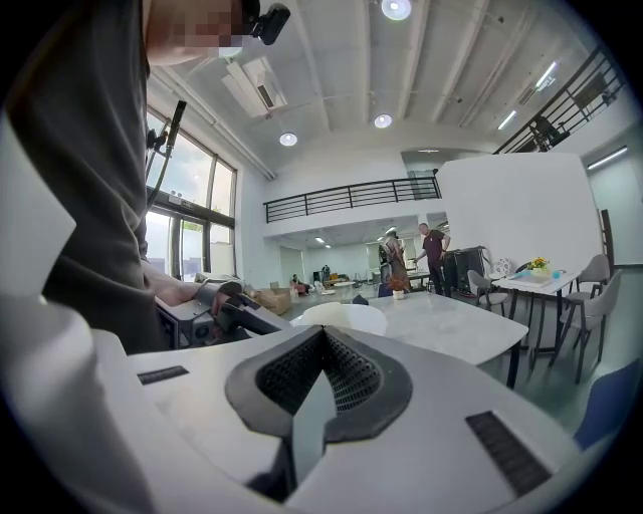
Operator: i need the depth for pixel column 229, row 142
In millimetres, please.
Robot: Roughly 3241 millimetres.
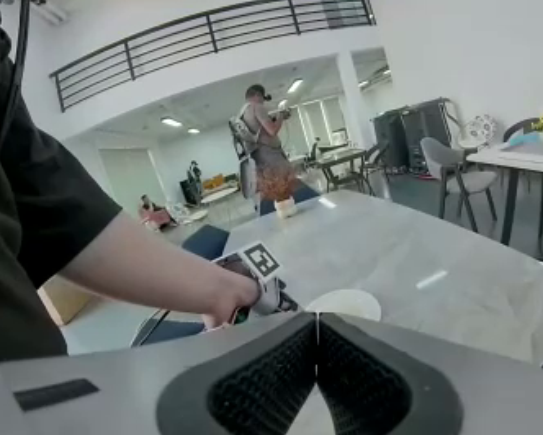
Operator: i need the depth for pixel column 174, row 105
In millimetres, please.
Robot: Roughly 4460 millimetres.
